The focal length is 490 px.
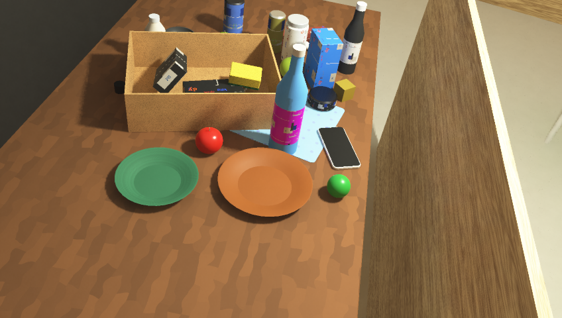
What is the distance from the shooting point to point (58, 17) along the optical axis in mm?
1305

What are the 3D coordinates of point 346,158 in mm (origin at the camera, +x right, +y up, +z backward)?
(171, 1, -1294)

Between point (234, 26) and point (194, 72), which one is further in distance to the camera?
point (234, 26)

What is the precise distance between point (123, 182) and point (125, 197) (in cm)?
5.5

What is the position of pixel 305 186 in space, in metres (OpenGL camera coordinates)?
(0.058, -0.066, -1.192)

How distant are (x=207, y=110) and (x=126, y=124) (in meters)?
0.219

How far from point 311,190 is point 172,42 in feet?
2.068

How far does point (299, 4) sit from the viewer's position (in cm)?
192.5

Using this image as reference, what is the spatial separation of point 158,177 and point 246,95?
301 millimetres

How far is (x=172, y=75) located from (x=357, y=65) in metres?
0.659

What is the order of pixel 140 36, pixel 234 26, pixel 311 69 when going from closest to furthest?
pixel 140 36
pixel 311 69
pixel 234 26

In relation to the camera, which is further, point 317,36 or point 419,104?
point 419,104

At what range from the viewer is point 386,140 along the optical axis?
7.226ft

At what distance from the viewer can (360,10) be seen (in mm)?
1466

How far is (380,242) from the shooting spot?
1812 millimetres

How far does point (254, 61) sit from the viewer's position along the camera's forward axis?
154.2 cm

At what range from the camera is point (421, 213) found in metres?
1.313

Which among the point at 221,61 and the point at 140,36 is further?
the point at 221,61

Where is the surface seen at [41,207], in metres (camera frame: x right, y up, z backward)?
(-0.519, -0.104, -1.071)

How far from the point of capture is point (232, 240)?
1.071 metres

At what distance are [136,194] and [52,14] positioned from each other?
21.45 inches

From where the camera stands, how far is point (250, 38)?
1481mm

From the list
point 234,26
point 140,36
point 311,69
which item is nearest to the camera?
point 140,36
